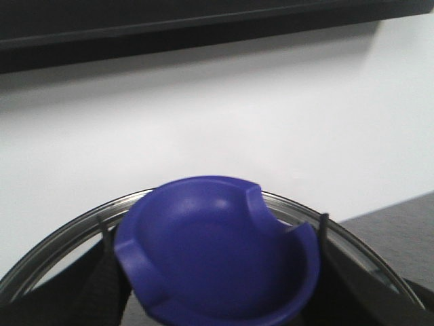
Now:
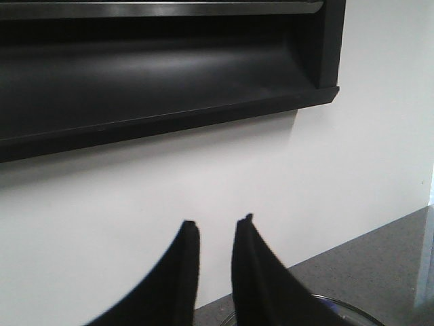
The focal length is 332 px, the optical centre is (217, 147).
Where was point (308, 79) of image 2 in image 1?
out of view
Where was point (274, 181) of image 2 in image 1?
[338, 120]
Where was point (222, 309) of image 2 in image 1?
hidden
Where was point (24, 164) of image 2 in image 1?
[35, 85]
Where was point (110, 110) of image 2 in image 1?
[129, 10]
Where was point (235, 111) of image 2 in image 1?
[297, 18]
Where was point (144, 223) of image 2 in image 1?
[179, 162]
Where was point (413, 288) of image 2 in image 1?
out of view
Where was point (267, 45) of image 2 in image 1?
out of view
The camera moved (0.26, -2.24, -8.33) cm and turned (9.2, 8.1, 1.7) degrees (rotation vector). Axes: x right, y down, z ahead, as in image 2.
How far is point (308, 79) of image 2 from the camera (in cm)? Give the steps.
In image 1: out of view, so can't triangulate
Depth ≈ 47.4 cm
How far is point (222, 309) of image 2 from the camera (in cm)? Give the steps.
In image 1: hidden, so can't triangulate
Depth ≈ 51.2 cm
